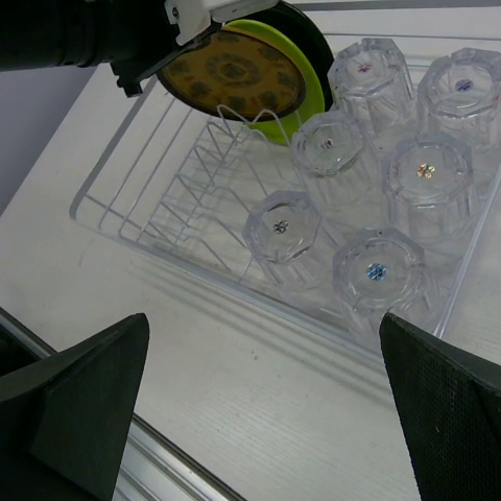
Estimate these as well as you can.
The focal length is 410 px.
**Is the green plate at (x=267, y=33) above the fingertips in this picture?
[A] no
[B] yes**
[B]

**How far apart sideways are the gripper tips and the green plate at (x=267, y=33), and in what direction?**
0.3 cm to the right.

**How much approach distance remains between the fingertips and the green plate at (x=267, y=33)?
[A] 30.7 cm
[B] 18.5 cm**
[A]

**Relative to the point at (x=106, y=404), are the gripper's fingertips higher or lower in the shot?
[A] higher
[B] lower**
[A]

